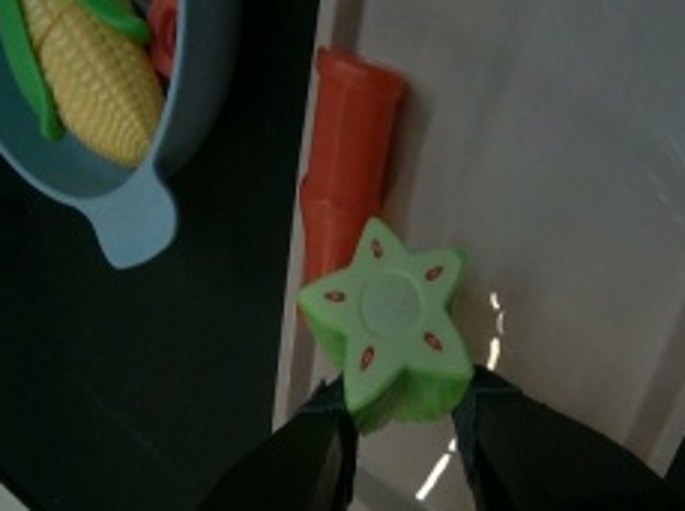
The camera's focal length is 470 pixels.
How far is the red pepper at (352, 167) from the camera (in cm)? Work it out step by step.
Physical size ≈ 2.7 cm
Edge pixels: (309, 161), (387, 172)
Size in pixels = √((387 - 309)² + (172 - 161)²) = 79 px
Distance = focal length × physical size / size in pixels = 470 × 2.7 / 79 = 16.1 cm
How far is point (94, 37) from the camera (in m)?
0.165
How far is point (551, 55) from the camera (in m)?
0.147
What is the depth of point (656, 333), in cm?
15.3
